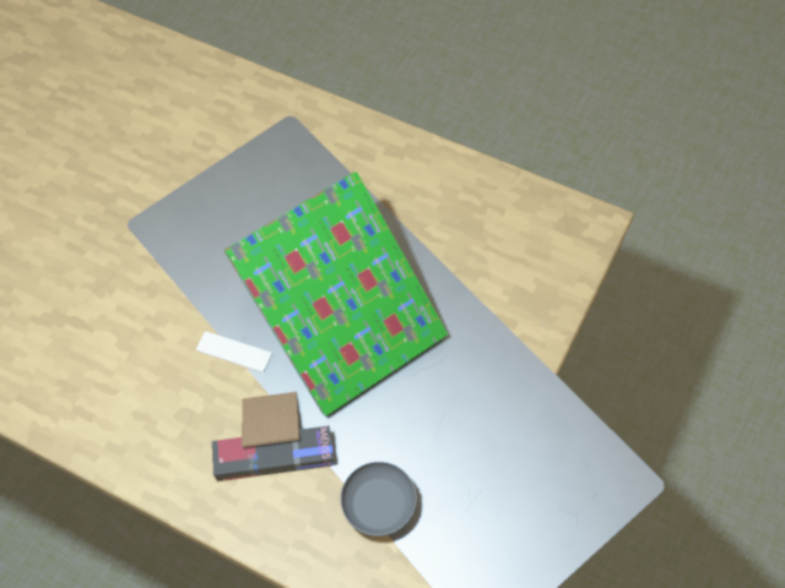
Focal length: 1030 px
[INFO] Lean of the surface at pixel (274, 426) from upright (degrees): 66 degrees
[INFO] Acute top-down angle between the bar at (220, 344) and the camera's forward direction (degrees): 67 degrees
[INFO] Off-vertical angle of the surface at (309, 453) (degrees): 90 degrees
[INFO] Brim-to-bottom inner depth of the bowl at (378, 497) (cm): 2.2 centimetres
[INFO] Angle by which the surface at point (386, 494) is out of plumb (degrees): 90 degrees
